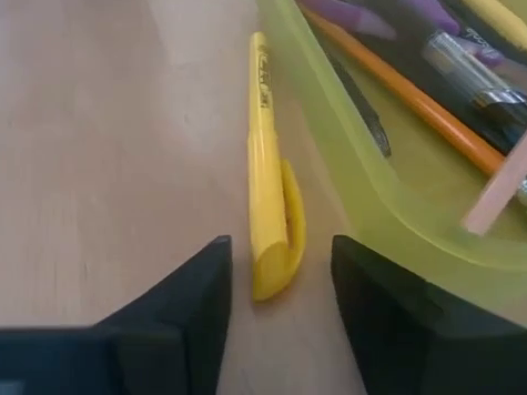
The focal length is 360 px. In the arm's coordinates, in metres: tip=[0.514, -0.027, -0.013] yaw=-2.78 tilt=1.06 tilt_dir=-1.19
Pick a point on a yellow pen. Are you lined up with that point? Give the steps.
Yellow pen: at (269, 172)
Going straight down, the gripper lands at: (288, 254)
Offset right in the image ≈ -0.006 m
Offset up in the image ≈ 0.023 m
Image right, in the arm's axes = (cos(yaw), sin(yaw)) = (cos(-2.78), sin(-2.78)) = (-0.935, -0.354)
Image up, in the arm's axes = (-sin(yaw), cos(yaw)) = (0.354, -0.935)
Move = offset right * image right + offset up * image up = -0.006 * (-0.935, -0.354) + 0.023 * (0.354, -0.935) = (0.014, -0.019) m
New position = tip + move = (0.514, -0.027) + (0.014, -0.019) = (0.528, -0.046) m
Distance to move = sqrt(0.014^2 + (-0.019)^2) = 0.024 m
Lined up (within 0.02 m)? 0.024 >= 0.02, so no
